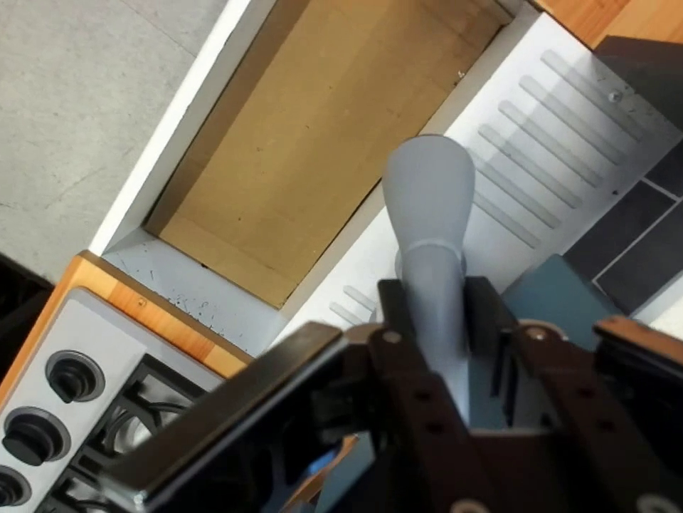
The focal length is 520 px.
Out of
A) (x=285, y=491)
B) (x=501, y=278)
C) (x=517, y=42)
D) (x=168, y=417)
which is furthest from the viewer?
(x=168, y=417)

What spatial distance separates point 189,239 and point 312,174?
0.435ft

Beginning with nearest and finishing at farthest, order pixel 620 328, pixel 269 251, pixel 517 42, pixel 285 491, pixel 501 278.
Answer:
pixel 285 491 → pixel 620 328 → pixel 517 42 → pixel 501 278 → pixel 269 251

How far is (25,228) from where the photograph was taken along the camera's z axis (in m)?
1.08

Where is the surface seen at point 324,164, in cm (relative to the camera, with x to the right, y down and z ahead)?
(-1.5, -8.1, 45.6)

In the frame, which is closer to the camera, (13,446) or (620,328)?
(620,328)

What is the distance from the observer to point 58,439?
45.1 cm

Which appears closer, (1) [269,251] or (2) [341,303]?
(2) [341,303]

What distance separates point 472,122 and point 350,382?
0.26 meters

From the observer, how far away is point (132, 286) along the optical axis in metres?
0.42

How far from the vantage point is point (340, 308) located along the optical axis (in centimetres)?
40.4

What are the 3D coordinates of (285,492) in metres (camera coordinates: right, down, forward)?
(-0.010, 0.043, 0.095)

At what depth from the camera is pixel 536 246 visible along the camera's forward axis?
365 millimetres

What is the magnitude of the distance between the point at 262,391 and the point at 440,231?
9.5 centimetres

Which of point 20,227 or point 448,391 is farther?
point 20,227

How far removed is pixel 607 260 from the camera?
30.6 cm

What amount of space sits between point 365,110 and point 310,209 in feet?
0.33

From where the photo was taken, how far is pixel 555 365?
114 millimetres

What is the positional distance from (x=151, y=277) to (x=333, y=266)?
15.8 cm

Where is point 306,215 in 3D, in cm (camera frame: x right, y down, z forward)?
(-3.1, -3.8, 47.8)

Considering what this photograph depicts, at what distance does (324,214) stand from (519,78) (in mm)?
212

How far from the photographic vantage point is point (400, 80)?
424 millimetres

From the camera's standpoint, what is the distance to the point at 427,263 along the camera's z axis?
165mm
